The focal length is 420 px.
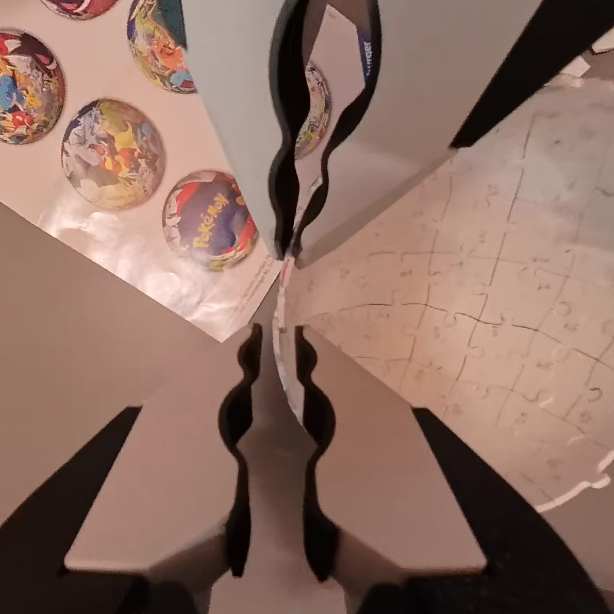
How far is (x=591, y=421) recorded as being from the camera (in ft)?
0.48

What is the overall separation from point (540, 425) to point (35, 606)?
17.1cm

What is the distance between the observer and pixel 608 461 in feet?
0.44

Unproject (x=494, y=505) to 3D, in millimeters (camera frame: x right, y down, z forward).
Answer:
(33, 36, 71)

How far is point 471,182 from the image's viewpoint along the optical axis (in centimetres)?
16.9

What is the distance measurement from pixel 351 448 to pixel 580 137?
120mm

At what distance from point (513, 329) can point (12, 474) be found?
255 millimetres

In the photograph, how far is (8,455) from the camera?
19.6 cm

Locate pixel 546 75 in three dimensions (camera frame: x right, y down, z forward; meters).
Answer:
(0.039, -0.036, 0.079)

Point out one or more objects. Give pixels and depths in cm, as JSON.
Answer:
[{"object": "half-built puzzle ball", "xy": [562, 296], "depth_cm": 16.8}, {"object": "printed leaflet", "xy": [10, 103], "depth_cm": 19.3}]

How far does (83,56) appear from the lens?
0.640 ft

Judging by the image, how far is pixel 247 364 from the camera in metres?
0.12

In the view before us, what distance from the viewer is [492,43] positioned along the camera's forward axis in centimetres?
7.8

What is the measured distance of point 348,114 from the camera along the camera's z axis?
0.336 ft
